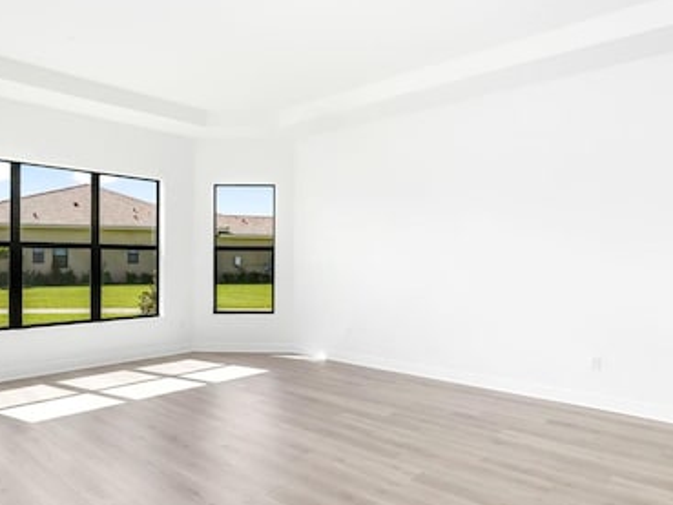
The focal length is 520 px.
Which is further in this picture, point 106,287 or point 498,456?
point 106,287

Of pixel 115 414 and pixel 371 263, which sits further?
pixel 371 263

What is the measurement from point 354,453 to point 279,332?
362 centimetres

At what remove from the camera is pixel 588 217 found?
16.5 ft

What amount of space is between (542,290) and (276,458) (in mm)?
3120

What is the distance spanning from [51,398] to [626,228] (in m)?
5.21

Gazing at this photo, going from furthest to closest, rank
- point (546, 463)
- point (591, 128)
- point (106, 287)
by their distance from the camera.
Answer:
point (106, 287) → point (591, 128) → point (546, 463)

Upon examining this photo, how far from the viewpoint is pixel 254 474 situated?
9.95 ft

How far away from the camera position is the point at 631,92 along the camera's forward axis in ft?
15.8

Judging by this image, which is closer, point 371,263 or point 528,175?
point 528,175

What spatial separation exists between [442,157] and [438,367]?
225cm

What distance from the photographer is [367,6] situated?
392 centimetres

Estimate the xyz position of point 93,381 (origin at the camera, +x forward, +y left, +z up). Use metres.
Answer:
(4.99, 2.50, -1.34)

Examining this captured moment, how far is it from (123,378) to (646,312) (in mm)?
4856

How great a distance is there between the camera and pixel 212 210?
696cm

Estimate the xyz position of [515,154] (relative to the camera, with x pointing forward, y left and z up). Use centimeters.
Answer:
(541, -167, 94)

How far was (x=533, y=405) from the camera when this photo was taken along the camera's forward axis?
193 inches

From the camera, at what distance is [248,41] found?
14.4 feet

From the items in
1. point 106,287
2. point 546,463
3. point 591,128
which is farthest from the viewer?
point 106,287

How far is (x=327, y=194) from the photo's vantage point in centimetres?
679

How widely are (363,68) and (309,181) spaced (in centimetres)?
207

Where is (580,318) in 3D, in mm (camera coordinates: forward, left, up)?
(5034, -2109, -590)

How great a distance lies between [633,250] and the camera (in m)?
4.80
